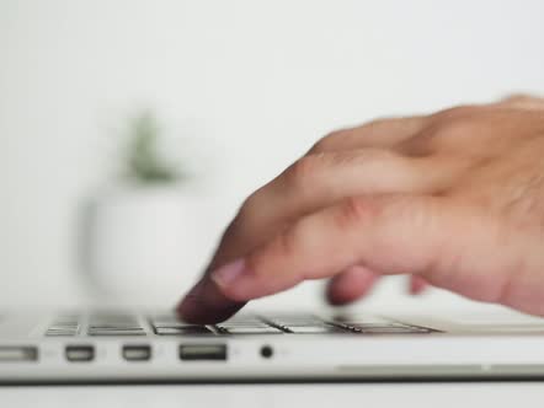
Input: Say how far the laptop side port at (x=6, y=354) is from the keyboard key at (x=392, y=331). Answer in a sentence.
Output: That's roughly 4.2 in.
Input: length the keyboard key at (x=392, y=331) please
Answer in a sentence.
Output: That's around 0.7 in.
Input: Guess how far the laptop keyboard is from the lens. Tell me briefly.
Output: About 16.3 in from the camera.
